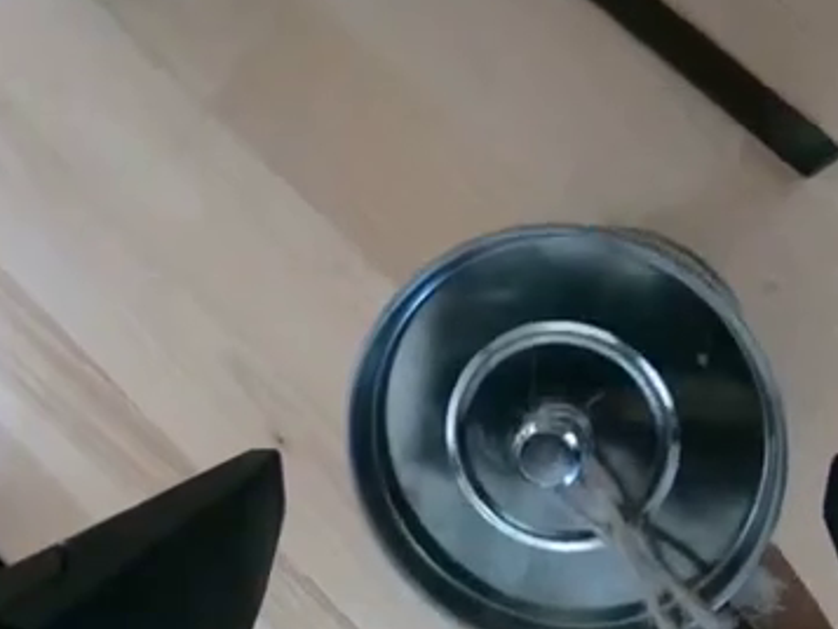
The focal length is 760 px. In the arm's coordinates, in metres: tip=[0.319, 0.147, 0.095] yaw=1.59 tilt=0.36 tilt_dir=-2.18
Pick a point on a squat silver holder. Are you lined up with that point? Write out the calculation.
Squat silver holder: pixel (564, 444)
Going straight down, the gripper lands at: (587, 449)
Error right in the image ≈ -0.004 m
Error up in the image ≈ 0.000 m
Image right, in the arm's axes = (cos(yaw), sin(yaw)) = (cos(1.59), sin(1.59)) = (-0.019, 1.000)
Image up, in the arm's axes = (-sin(yaw), cos(yaw)) = (-1.000, -0.019)
Move = error right × image right + error up × image up = -0.004 × (-0.019, 1.000) + 0.000 × (-1.000, -0.019) = (0.000, -0.004) m
Goal = tip + move = (0.319, 0.147) + (0.000, -0.004) = (0.319, 0.143) m
Length of the move = √(0.000² + (-0.004)²) = 0.004 m
Lined up (within 0.02 m)? 0.004 < 0.02, so yes
